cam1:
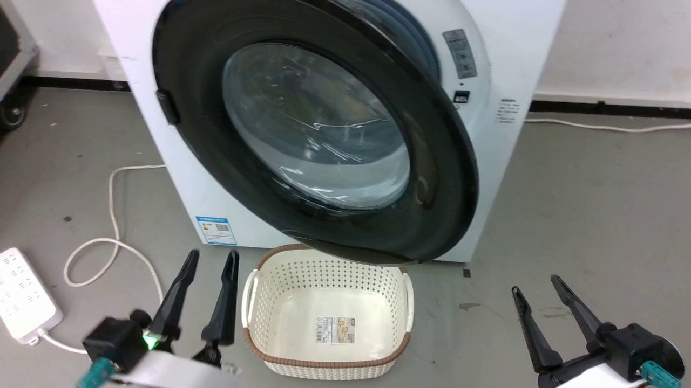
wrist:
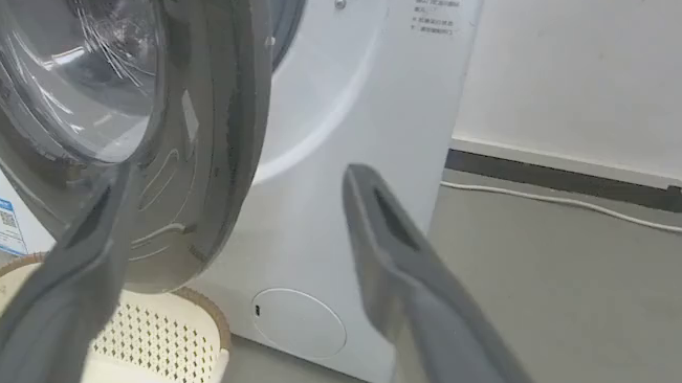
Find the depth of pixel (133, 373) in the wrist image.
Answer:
61.3 cm
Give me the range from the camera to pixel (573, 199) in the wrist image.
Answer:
101.5 cm
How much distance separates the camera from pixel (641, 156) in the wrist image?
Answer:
96.8 cm
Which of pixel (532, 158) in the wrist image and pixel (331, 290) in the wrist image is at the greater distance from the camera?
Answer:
pixel (532, 158) in the wrist image
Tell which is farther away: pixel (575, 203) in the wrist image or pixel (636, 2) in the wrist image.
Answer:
pixel (575, 203) in the wrist image
